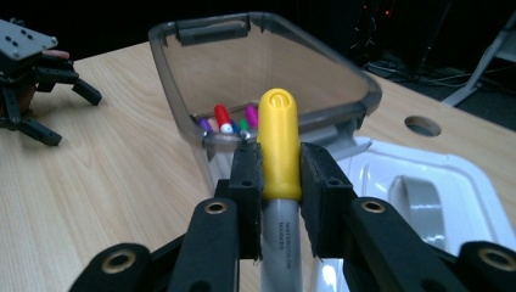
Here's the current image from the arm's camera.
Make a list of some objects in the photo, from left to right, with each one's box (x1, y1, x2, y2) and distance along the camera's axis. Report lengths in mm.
clear plastic bin: [148, 12, 381, 190]; 373 mm
red marker: [214, 105, 234, 134]; 322 mm
green marker: [239, 118, 249, 130]; 345 mm
purple marker: [245, 105, 258, 128]; 343 mm
gray tape roll: [389, 175, 445, 249]; 242 mm

